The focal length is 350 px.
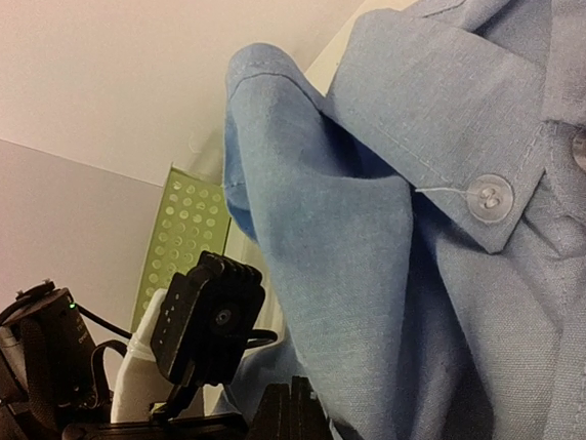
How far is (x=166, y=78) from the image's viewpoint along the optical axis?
1.155 ft

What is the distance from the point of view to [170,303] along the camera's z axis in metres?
0.130

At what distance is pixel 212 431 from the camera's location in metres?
0.127

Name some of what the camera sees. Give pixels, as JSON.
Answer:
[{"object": "collar-tip button", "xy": [489, 199]}]

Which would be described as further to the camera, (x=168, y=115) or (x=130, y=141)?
(x=130, y=141)

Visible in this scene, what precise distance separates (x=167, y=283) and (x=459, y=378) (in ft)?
1.043

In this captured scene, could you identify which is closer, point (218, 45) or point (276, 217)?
point (276, 217)

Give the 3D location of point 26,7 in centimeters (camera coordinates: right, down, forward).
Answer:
(-27.5, -22.0, 24.4)

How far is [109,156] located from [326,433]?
1.890 feet

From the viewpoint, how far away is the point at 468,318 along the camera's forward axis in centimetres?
8.0

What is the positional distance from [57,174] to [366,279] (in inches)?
24.70

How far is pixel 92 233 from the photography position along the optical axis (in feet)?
1.746

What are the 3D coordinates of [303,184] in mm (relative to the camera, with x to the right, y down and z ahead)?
(3, -10, 94)

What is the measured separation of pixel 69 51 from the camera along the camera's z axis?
311 mm

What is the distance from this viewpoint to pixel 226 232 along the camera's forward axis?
0.387 m

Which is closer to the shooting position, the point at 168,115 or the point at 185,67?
the point at 185,67

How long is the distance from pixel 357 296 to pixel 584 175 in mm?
64

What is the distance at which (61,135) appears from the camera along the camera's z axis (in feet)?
1.554
